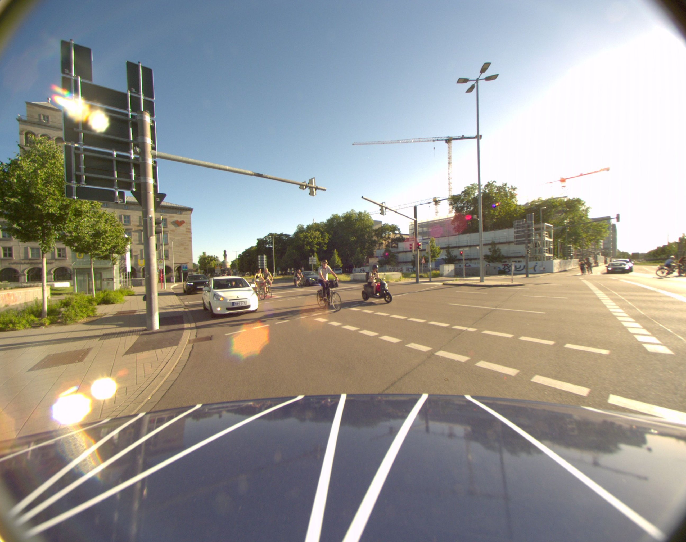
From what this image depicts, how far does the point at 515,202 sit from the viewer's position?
63253 mm

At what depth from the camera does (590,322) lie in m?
6.20

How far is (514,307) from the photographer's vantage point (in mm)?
8548

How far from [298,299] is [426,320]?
846cm

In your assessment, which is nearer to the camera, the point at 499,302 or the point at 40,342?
the point at 40,342

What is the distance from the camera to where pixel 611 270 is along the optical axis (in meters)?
29.2

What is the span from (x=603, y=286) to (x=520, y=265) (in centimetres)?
3524

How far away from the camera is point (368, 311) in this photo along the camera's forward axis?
9122 millimetres

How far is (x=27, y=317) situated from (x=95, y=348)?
5.89m

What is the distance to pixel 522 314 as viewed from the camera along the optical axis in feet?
24.8

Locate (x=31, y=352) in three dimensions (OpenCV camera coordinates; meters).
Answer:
(-7.29, 1.84, 5.60)

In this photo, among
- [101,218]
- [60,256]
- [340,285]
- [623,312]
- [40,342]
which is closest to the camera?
[40,342]

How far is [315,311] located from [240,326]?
115 inches

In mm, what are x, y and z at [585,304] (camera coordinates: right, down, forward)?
(8625, 1088, 8609)

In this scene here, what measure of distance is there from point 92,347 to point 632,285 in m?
23.5

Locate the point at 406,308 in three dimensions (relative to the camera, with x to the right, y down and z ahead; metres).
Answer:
(2.36, 1.34, 9.21)

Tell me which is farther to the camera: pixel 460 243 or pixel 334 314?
pixel 460 243

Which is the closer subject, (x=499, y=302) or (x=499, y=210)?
(x=499, y=302)

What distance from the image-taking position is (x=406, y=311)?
8.65 m

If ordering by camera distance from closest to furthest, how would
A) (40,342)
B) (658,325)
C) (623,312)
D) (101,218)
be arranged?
(658,325) → (40,342) → (623,312) → (101,218)

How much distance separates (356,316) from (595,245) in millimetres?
75489

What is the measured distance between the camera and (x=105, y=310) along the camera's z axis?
39.0 ft

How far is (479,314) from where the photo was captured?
25.7 feet
